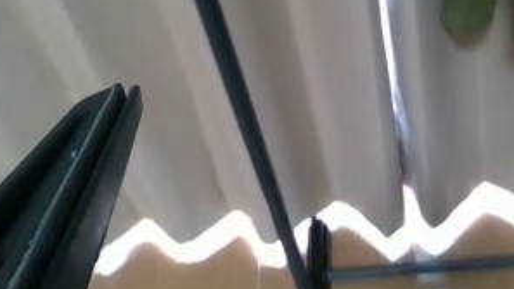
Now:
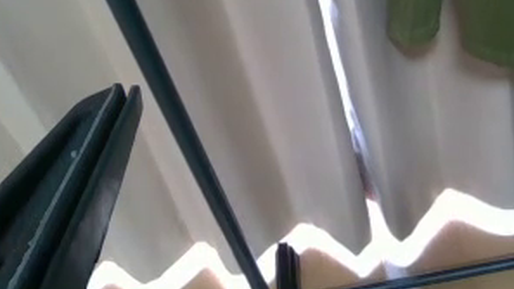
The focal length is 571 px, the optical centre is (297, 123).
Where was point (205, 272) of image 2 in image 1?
[238, 240]
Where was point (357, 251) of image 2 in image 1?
[388, 234]
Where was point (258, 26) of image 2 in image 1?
[315, 3]
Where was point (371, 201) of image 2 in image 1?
[407, 186]
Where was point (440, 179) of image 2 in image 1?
[478, 171]
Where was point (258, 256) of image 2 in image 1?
[294, 227]
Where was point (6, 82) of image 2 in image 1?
[72, 37]
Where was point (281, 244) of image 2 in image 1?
[315, 220]
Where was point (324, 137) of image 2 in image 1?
[368, 117]
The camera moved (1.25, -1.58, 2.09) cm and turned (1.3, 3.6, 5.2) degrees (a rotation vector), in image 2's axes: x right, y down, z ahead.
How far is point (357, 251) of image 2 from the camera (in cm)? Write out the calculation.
Same point in image 1: (388, 234)
Lens distortion: small
Corrected for the turn = (388, 234) rotated by (-1.3, -3.6, -5.2) degrees = (362, 239)
Parallax in y = 239 − 251 = -12 px
Pixels from centre = 239 − 123 = 116 px
Depth = (focal length × move down − pixels from centre × move ahead) / parallax = (571 × (-1.58) − 116 × 2.09) / (-12) = (-902.18 − 242.44) / (-12) = -1144.62 / (-12) = 95.4 cm
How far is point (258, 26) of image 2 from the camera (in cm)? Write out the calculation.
Same point in image 1: (315, 3)
Lens distortion: small
Corrected for the turn = (315, 3) rotated by (-1.3, -3.6, -5.2) degrees = (269, 17)
Parallax in x = 269 − 258 = 11 px
Pixels from centre = 269 − 297 = -28 px
Depth = (focal length × move right − pixels from centre × move ahead) / parallax = (571 × 1.25 − (-28) × 2.09) / 11 = (713.75 − (-58.52)) / 11 = 772.27 / 11 = 70.2 cm
